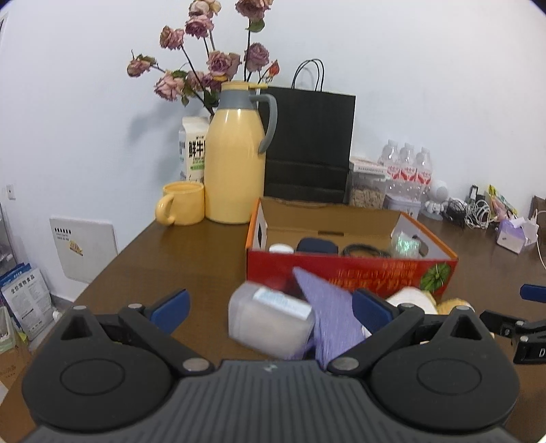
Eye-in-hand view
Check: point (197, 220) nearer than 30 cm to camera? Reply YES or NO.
NO.
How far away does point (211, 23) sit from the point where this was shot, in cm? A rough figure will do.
Around 41 cm.
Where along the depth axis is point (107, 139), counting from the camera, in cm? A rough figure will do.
It's about 75 cm away.
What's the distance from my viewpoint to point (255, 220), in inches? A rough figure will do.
Maybe 16 in.
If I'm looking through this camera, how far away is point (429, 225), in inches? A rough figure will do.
Roughly 27 in from the viewpoint.
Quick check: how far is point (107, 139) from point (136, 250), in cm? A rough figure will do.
About 60 cm apart.
